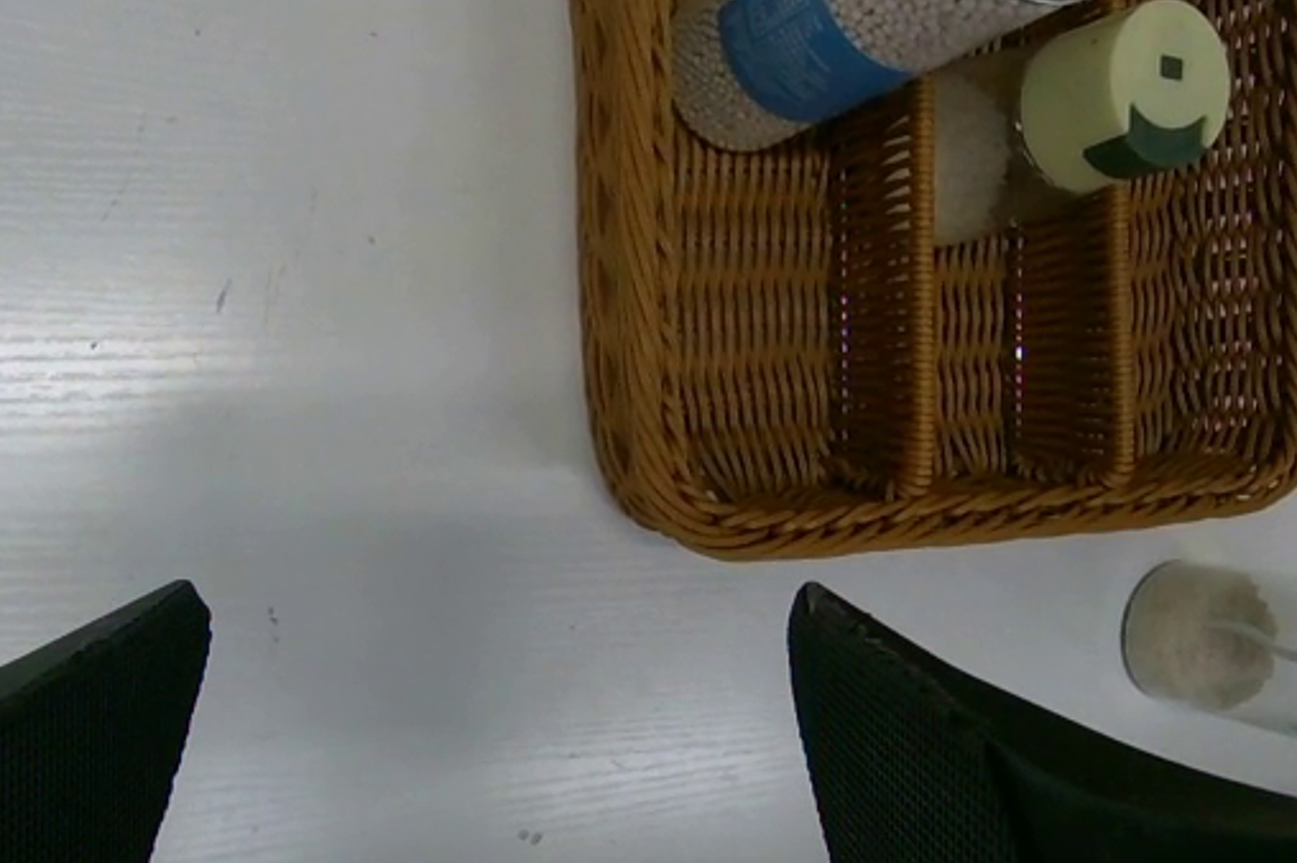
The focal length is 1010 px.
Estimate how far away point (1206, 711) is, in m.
0.421
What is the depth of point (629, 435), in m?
0.321
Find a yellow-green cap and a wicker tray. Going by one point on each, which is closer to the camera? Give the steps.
Yellow-green cap: at (1124, 98), depth ≈ 27.6 cm
Wicker tray: at (818, 384), depth ≈ 37.4 cm
Comparison: 27.6 < 37.4
Closer to the camera: yellow-green cap
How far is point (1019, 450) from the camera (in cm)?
39.7
